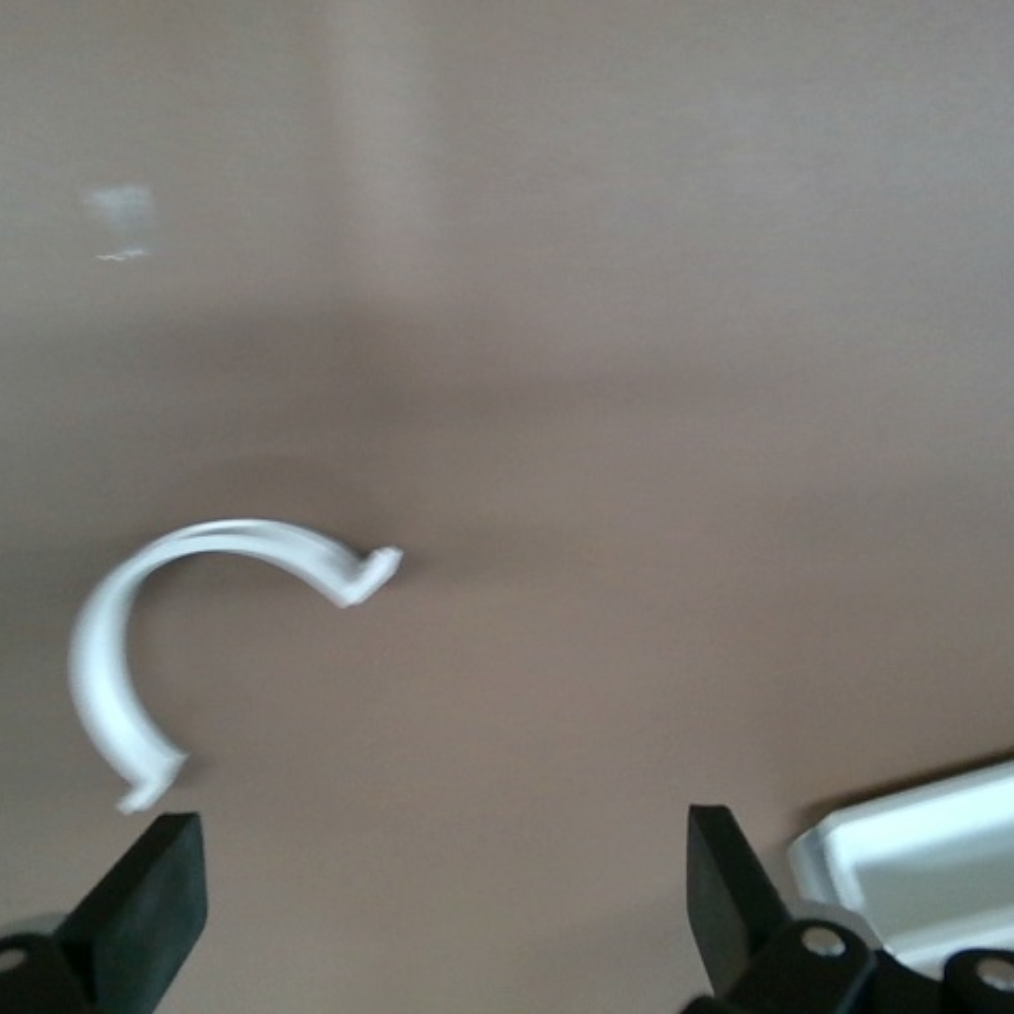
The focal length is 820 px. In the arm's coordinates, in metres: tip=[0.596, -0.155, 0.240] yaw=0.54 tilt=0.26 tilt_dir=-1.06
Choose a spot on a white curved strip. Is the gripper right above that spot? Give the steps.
White curved strip: at (100, 653)
Going straight down, the gripper lands at: (482, 473)
Error right in the picture ~ -0.197 m
Error up in the picture ~ -0.089 m
Picture right, in the arm's axes = (cos(yaw), sin(yaw)) = (cos(0.54), sin(0.54)) = (0.858, 0.514)
Picture up, in the arm's axes = (-sin(yaw), cos(yaw)) = (-0.514, 0.858)
Move = error right * picture right + error up * picture up = -0.197 * (0.858, 0.514) + (-0.089) * (-0.514, 0.858) = (-0.123, -0.178) m
New position = tip + move = (0.596, -0.155) + (-0.123, -0.178) = (0.473, -0.333) m
Distance to move = sqrt((-0.123)**2 + (-0.178)**2) = 0.216 m
Lined up (within 0.02 m)? 0.216 >= 0.02, so no
